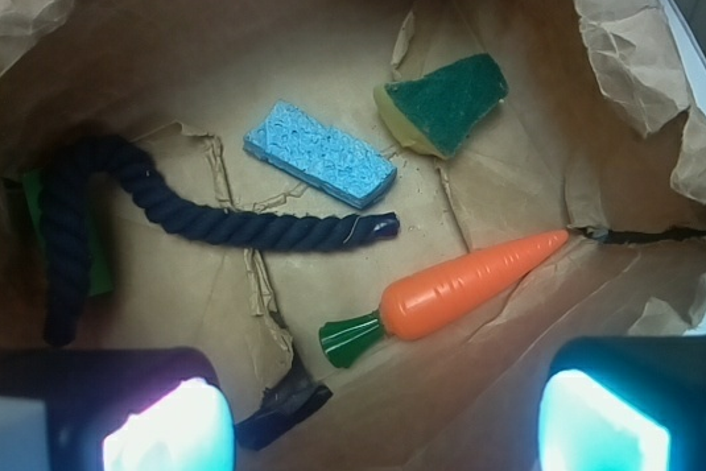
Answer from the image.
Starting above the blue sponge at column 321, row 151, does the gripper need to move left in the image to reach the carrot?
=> no
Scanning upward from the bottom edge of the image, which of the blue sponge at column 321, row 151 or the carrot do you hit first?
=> the carrot
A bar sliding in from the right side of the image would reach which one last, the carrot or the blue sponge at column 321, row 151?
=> the blue sponge
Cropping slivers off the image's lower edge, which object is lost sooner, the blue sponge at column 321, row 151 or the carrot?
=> the carrot
